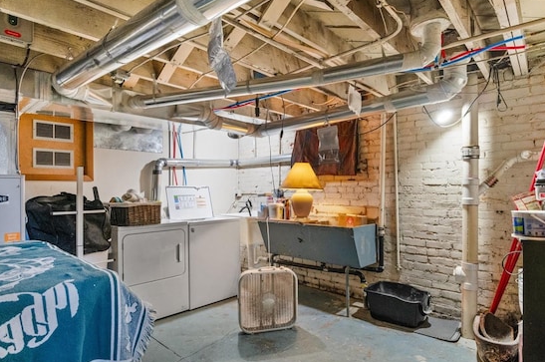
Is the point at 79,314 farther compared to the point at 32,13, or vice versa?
the point at 32,13

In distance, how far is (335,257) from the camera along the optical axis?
352 centimetres

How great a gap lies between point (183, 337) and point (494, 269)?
301 centimetres

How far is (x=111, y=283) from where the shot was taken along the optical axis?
1335 millimetres

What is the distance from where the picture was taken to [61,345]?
1.15m

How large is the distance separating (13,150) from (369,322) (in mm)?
3787

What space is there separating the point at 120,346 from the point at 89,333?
130 mm

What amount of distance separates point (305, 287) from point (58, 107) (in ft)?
11.7

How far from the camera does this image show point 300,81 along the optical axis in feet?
7.95

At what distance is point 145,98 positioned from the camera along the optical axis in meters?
2.96

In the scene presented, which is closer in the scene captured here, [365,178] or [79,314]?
[79,314]

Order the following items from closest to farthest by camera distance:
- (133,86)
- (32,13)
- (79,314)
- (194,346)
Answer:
(79,314), (32,13), (194,346), (133,86)

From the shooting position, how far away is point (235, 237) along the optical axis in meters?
4.40

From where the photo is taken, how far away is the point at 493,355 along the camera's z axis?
244cm

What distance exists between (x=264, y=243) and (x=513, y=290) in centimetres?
271

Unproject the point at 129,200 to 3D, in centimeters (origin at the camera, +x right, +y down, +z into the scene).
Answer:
(-160, 22, 368)

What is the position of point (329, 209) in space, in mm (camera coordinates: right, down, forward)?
(750, 382, 4298)

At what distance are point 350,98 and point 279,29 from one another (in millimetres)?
966

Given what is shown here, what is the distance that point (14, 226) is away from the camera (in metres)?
2.59

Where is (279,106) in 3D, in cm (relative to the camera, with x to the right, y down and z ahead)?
(9, -94, 418)

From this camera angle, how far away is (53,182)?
3.78 m

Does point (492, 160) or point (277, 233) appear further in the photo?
point (277, 233)

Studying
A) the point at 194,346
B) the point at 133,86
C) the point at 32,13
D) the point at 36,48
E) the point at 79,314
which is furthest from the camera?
the point at 133,86
